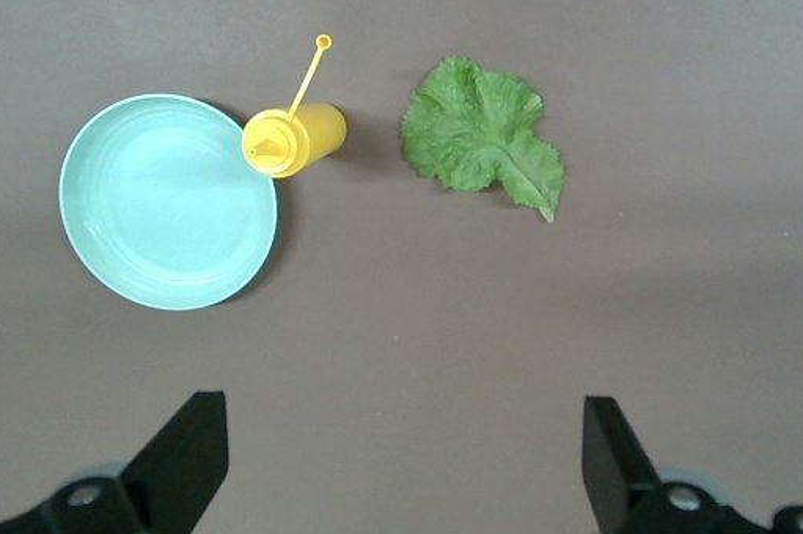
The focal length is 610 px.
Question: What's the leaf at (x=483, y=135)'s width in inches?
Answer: 5.7 inches.

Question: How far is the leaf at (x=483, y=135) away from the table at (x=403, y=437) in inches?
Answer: 12.3 inches.

